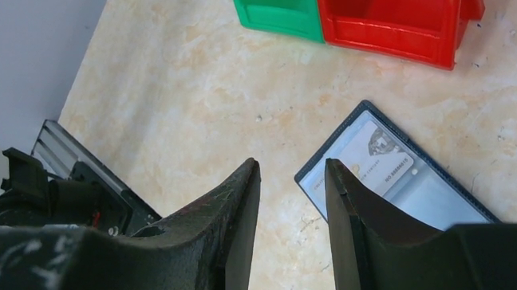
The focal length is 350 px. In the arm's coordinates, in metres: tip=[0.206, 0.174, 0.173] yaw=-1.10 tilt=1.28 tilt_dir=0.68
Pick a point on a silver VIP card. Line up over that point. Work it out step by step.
Silver VIP card: pixel (369, 144)
Spot straight below the gripper: (406, 200)
Offset right in the image ≈ -0.025 m
Offset up in the image ≈ 0.046 m
Image right, in the arm's axes = (cos(yaw), sin(yaw)) = (cos(-1.10), sin(-1.10)) = (0.454, -0.891)
Image up, in the arm's axes = (-sin(yaw), cos(yaw)) = (0.891, 0.454)
Move = offset right × image right + offset up × image up = -0.025 × (0.454, -0.891) + 0.046 × (0.891, 0.454) = (0.030, 0.043) m
Goal = tip + move = (0.206, 0.174) + (0.030, 0.043) = (0.236, 0.217) m
Length of the move = √(0.030² + 0.043²) = 0.052 m
Already lined up (within 0.02 m)? 0.052 ≥ 0.02, so no
